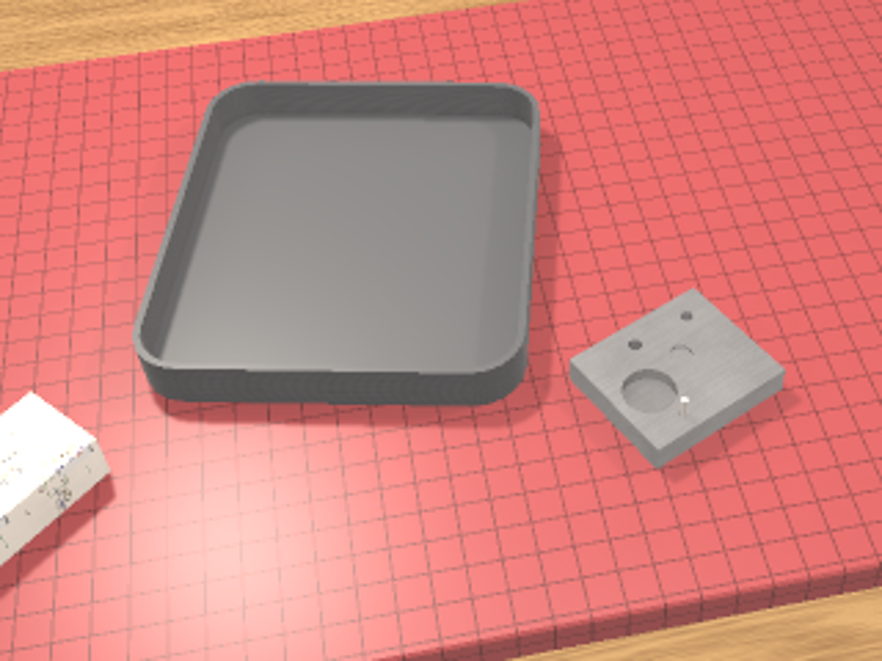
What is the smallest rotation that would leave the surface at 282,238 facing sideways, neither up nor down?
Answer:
90°
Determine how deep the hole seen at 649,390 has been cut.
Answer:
0.01 meters
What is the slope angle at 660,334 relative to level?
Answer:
1°
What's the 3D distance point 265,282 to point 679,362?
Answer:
0.31 meters
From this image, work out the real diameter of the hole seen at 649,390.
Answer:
0.04 meters
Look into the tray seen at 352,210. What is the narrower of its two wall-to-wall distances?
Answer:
0.26 meters
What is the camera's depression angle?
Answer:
49°
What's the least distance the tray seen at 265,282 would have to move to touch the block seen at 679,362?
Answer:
0.03 meters
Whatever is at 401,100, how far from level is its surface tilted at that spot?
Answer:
87°
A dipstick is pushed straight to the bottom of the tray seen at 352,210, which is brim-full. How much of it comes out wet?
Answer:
0.03 meters
